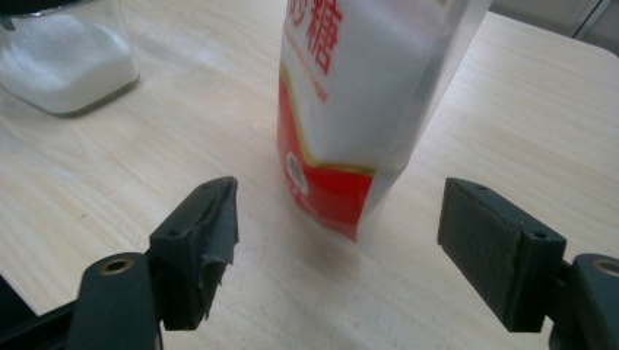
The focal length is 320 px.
Relative to the camera, the spot at pixel 440,40 sits at a depth of 8.3 cm.
The actual distance between the spot at pixel 561,148 and the spot at pixel 301,295 is close to 24.5 cm.
In this image, the depth of the pouch at pixel 358,110 is roughly 10.7 cm.
distance from the jar at pixel 66,61 to the pouch at pixel 358,110 is roughly 20.3 cm
From the viewpoint of this photo, the spot at pixel 301,295 is 15.1 cm away.
For the spot at pixel 431,288 versus the jar at pixel 66,61, the deeper object is the jar at pixel 66,61.
Along the depth axis, the spot at pixel 248,216 lies beyond the spot at pixel 410,299 by 2.3 cm.
